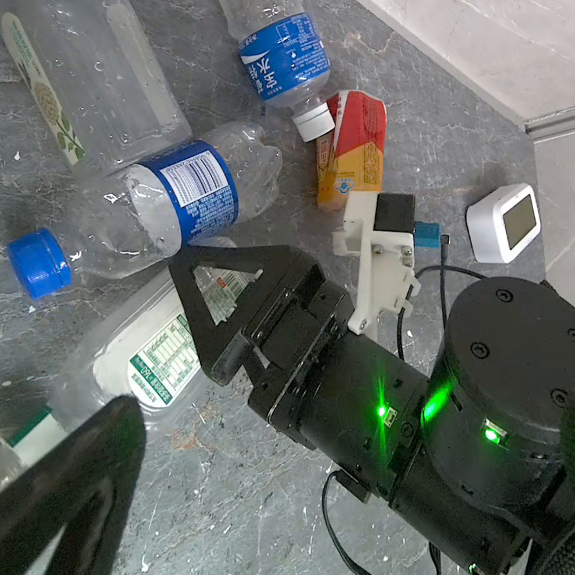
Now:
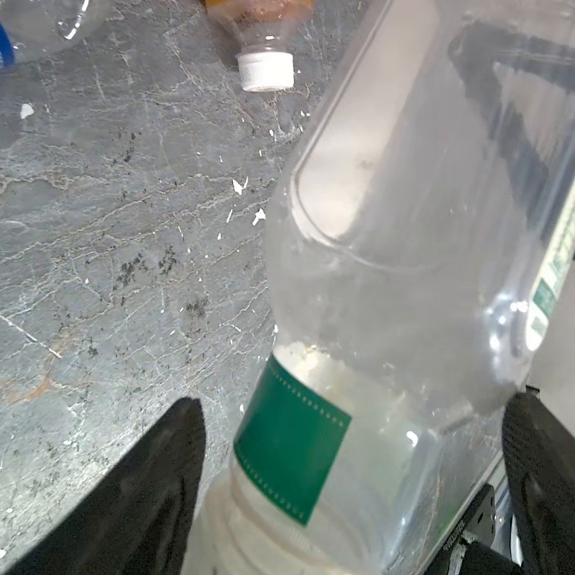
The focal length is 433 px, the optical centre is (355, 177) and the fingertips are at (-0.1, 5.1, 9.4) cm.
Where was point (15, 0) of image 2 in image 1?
[245, 191]
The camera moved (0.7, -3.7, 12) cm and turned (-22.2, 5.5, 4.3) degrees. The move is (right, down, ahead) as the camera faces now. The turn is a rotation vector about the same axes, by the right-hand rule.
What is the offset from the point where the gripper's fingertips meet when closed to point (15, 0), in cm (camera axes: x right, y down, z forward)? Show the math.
Match in image 1: (245, 191)
Lens distortion: small
Corrected for the turn = (245, 191) rotated by (22.2, -5.5, -4.3) degrees = (185, 25)
Parallax in x = 185 - 15 = 170 px
Pixels from centre = 185 - 355 = -170 px
Depth = (focal length · move right - pixels from centre · move ahead) / parallax = (433 · 0.7 - (-170) · 12) / 170 = (303.1 - (-2040)) / 170 = 2343.1 / 170 = 13.8 cm
Right of the camera ≈ -10.9 cm
Down from the camera ≈ -5.3 cm
From the fingertips = (right, down, depth) - fingertips = (-10.9, -5.3, 13.8) - (-0.1, 5.1, 9.4) = (-10.8, -10.4, 4.4) cm
Would closing now pinch that exact spot? no
